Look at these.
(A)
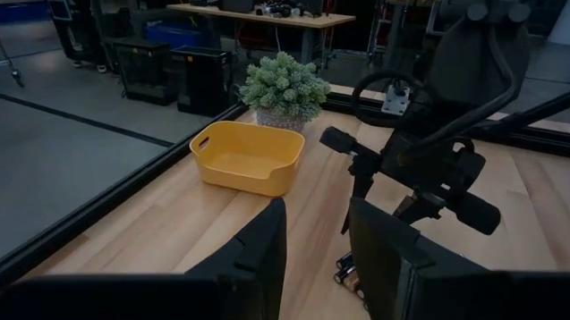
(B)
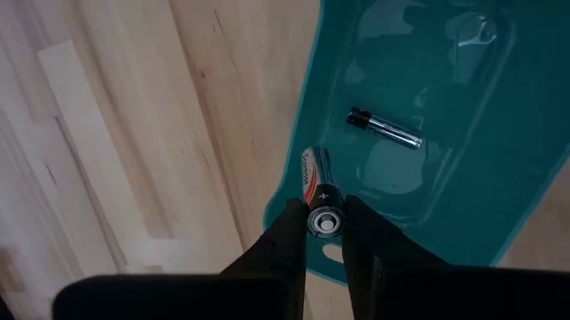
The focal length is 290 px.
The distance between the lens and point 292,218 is 86 mm.
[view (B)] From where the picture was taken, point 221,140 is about 209 mm away.
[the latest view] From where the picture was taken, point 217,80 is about 195 mm away.
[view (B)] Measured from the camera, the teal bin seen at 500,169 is 131 mm away.
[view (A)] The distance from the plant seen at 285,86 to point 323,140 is 195 mm.
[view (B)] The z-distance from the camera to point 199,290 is 35 mm.
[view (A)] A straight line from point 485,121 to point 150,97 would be 2788 mm long.
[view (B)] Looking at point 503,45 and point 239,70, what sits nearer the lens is point 503,45.
